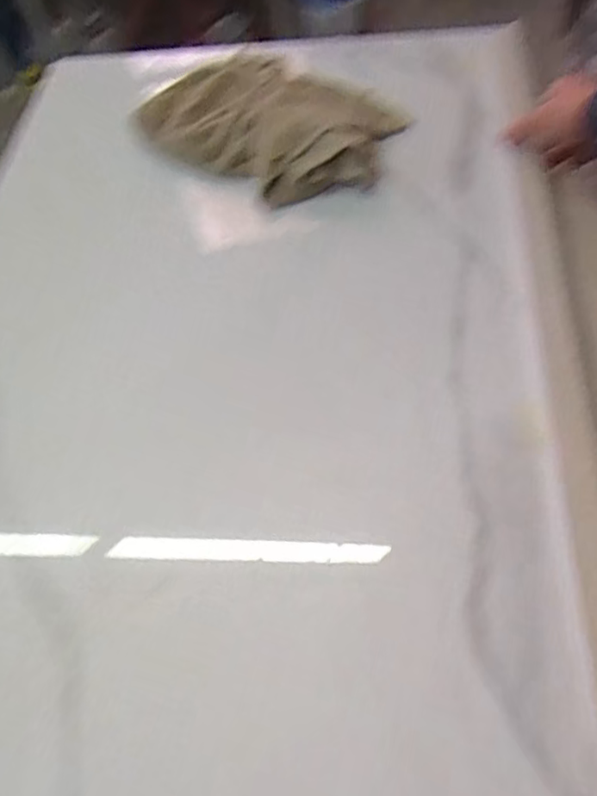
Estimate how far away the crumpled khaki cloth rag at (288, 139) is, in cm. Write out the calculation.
Edge pixels: (169, 82), (375, 184)
Real size ~ 26.5 cm
Size in the image = sqrt((375 - 169)**2 + (184 - 82)**2) = 230 px
Focal length ~ 590 px
Depth = focal length * real size / size in the image = 590 * 26.5 / 230 = 68.0 cm
